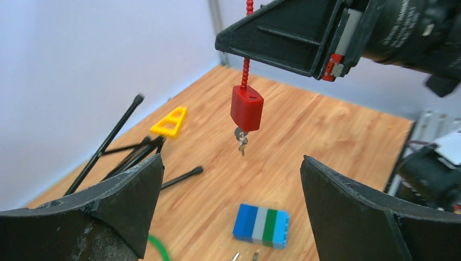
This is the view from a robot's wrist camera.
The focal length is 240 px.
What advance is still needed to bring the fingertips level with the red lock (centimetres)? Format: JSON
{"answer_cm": 5.7}
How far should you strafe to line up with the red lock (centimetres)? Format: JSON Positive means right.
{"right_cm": 1.1}
